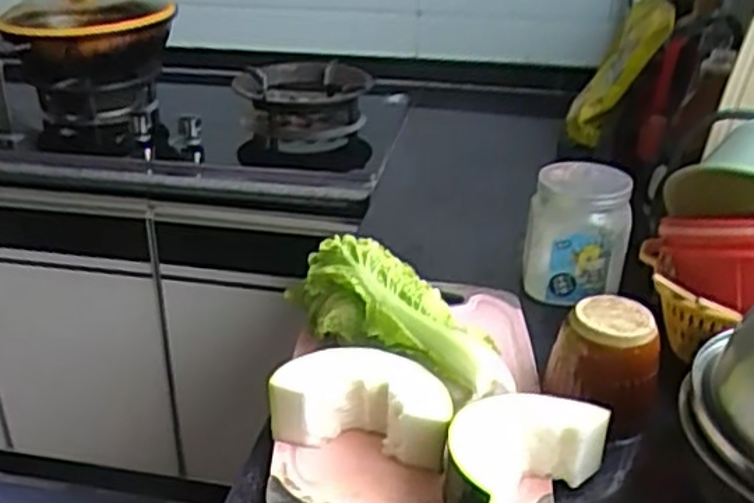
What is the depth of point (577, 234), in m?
0.899
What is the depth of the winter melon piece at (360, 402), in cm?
72.1
